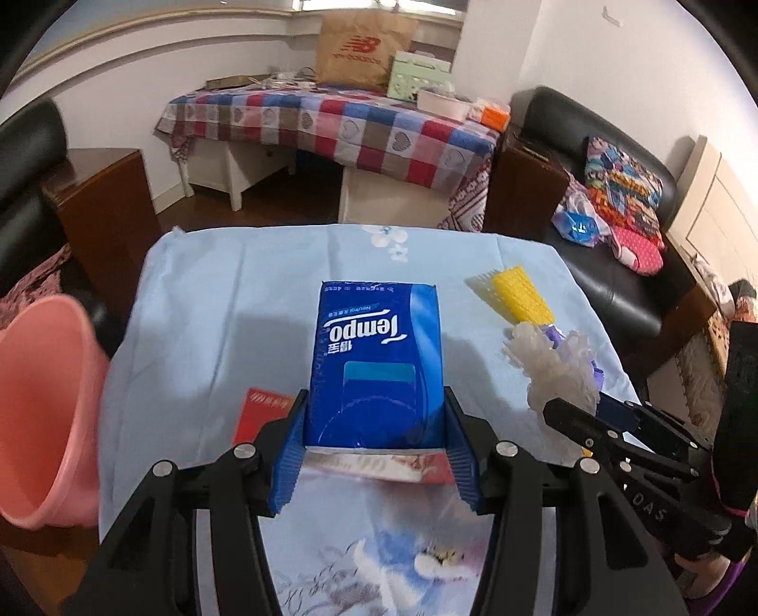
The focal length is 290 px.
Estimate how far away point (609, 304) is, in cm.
64.5
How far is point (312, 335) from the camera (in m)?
0.23
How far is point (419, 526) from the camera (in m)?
0.15
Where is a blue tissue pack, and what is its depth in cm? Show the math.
Pixel: (377, 396)
Edges: (312, 365), (441, 368)
Size in pixels = √((441 − 312)² + (368 − 365)²) = 129 px
Physical size ≈ 5.0 cm
Depth = focal length × physical size ÷ size in pixels = 290 × 5.0 ÷ 129 = 11.2 cm
